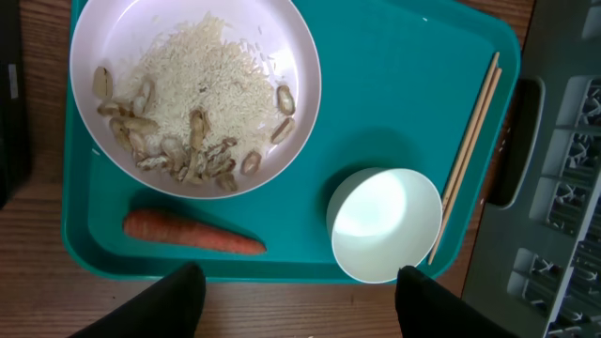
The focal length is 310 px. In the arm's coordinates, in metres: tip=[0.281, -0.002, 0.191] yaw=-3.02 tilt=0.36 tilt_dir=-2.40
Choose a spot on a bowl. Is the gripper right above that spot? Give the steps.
Bowl: pixel (119, 23)
Where the gripper would land: (238, 156)
Offset right in the image ≈ -0.082 m
Offset up in the image ≈ 0.104 m
Image right, in the arm's axes = (cos(yaw), sin(yaw)) = (cos(-3.02), sin(-3.02)) = (-0.993, -0.121)
Image up, in the arm's axes = (-sin(yaw), cos(yaw)) = (0.121, -0.993)
Move = offset right * image right + offset up * image up = -0.082 * (-0.993, -0.121) + 0.104 * (0.121, -0.993) = (0.094, -0.093) m
Target = tip + move = (0.281, -0.002) + (0.094, -0.093) = (0.375, -0.095) m
Distance to move = sqrt(0.094^2 + (-0.093)^2) = 0.132 m
Lined up (within 0.02 m)? 0.132 >= 0.02, so no
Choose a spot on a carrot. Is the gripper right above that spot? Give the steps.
Carrot: pixel (151, 225)
Where the gripper would land: (238, 156)
Offset right in the image ≈ -0.074 m
Offset up in the image ≈ -0.050 m
Image right, in the arm's axes = (cos(yaw), sin(yaw)) = (cos(-3.02), sin(-3.02)) = (-0.993, -0.121)
Image up, in the arm's axes = (-sin(yaw), cos(yaw)) = (0.121, -0.993)
Move = offset right * image right + offset up * image up = -0.074 * (-0.993, -0.121) + (-0.050) * (0.121, -0.993) = (0.067, 0.059) m
Target = tip + move = (0.281, -0.002) + (0.067, 0.059) = (0.348, 0.057) m
Distance to move = sqrt(0.067^2 + 0.059^2) = 0.089 m
Lined up (within 0.02 m)? 0.089 >= 0.02, so no
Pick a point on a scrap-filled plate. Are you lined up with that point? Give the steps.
Scrap-filled plate: pixel (213, 52)
Where the gripper would land: (238, 156)
Offset right in the image ≈ -0.017 m
Offset up in the image ≈ 0.087 m
Image right, in the arm's axes = (cos(yaw), sin(yaw)) = (cos(-3.02), sin(-3.02)) = (-0.993, -0.121)
Image up, in the arm's axes = (-sin(yaw), cos(yaw)) = (0.121, -0.993)
Move = offset right * image right + offset up * image up = -0.017 * (-0.993, -0.121) + 0.087 * (0.121, -0.993) = (0.027, -0.084) m
Target = tip + move = (0.281, -0.002) + (0.027, -0.084) = (0.308, -0.086) m
Distance to move = sqrt(0.027^2 + (-0.084)^2) = 0.088 m
Lined up (within 0.02 m)? 0.088 >= 0.02, so no
